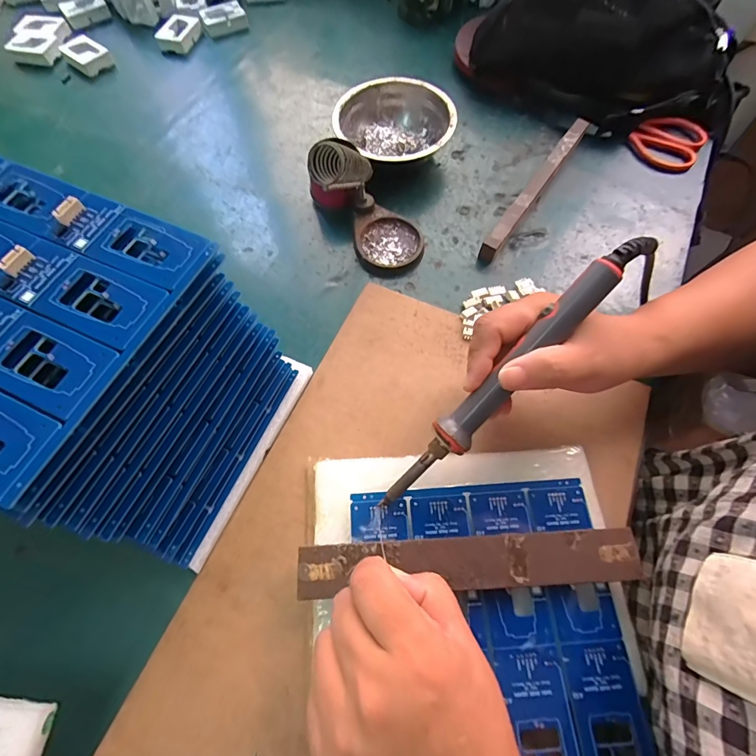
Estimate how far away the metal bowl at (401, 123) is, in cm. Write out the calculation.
Opposite edges: (331, 120), (457, 120)
Actual span across the view ≈ 14.0 cm
Apparent span = 457 - 331 = 126 px
Focal length ≈ 390 px
Distance from the camera = focal length · actual span / apparent span = 390 · 14.0 / 126 = 43.3 cm
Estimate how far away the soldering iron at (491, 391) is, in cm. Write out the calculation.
Opposite edges: (379, 505), (652, 274)
Actual span across the view ≈ 21.6 cm
Apparent span = √((652 - 379)² + (505 - 274)²) = 358 px
Distance from the camera = focal length · actual span / apparent span = 390 · 21.6 / 358 = 23.5 cm
